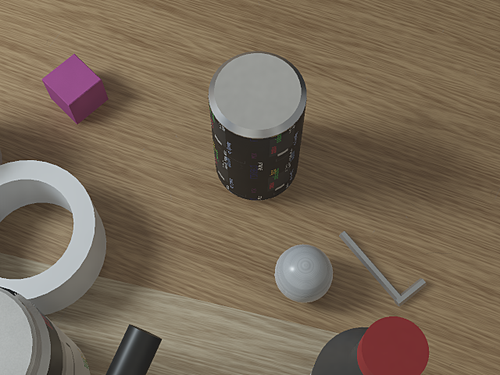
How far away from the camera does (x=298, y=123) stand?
20.91 inches

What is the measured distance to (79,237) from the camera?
56.4 centimetres

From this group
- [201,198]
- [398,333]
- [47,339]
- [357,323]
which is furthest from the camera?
[201,198]

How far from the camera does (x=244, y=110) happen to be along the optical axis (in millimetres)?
520

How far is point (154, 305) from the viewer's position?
595mm

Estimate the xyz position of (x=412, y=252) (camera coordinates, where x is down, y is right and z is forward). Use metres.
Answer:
(0.050, 0.126, 0.611)

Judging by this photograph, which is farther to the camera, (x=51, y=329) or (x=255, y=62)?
(x=255, y=62)

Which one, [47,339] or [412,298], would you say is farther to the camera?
[412,298]

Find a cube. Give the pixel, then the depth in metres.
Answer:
(75,88), 0.627 metres

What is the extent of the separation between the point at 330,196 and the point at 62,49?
0.862ft

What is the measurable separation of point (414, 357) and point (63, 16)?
47.2 cm

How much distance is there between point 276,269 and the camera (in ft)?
1.89

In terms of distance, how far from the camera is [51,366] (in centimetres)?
45.6

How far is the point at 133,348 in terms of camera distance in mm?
459

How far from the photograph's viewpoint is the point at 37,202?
0.63 meters

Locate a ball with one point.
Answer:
[303, 273]

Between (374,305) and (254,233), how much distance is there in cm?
10.7

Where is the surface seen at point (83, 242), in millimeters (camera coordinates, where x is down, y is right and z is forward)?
(39, -119, 563)

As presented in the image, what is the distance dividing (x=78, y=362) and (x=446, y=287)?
0.28 meters
